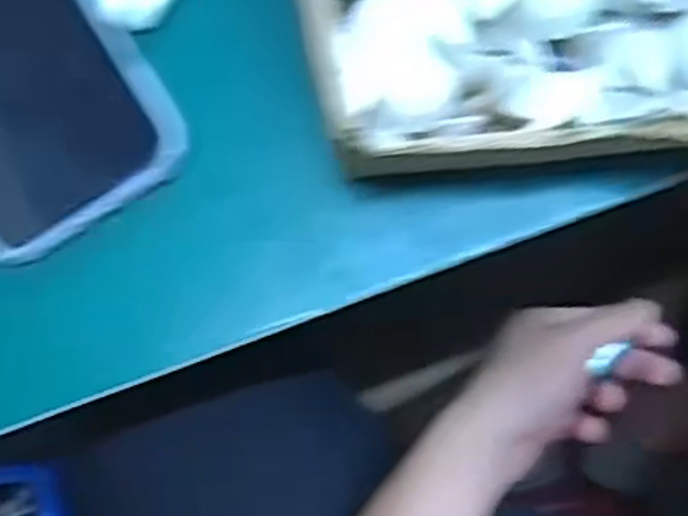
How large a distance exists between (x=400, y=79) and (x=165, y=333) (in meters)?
0.127

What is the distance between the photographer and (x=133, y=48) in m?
0.330

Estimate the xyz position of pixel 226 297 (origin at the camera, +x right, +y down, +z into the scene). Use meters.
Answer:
(-0.044, 0.015, 0.343)

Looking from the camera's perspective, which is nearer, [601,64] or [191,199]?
[601,64]

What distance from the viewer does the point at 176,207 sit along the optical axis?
0.345 metres

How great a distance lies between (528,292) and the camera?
831mm

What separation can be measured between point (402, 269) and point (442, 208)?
0.027m

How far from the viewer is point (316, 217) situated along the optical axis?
34.2 cm

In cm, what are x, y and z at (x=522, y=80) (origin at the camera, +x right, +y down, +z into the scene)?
(5.7, -5.6, 29.6)

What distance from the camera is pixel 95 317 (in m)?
0.340

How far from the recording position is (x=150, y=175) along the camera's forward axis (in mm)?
325

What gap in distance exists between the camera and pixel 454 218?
1.107ft

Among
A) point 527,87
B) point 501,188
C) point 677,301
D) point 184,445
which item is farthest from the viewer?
point 677,301

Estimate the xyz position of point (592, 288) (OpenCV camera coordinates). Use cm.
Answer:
(21.8, 2.7, 81.5)

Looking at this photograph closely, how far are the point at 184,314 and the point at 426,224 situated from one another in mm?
97

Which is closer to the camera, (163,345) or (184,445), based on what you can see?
(163,345)

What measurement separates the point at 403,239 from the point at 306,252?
3.6 centimetres

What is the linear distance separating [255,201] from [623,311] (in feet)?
0.908

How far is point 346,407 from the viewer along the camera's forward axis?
1.872 feet

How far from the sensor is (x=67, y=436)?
0.461 metres

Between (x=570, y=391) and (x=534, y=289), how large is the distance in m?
0.323

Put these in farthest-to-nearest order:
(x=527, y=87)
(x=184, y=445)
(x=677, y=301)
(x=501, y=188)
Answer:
1. (x=677, y=301)
2. (x=184, y=445)
3. (x=501, y=188)
4. (x=527, y=87)
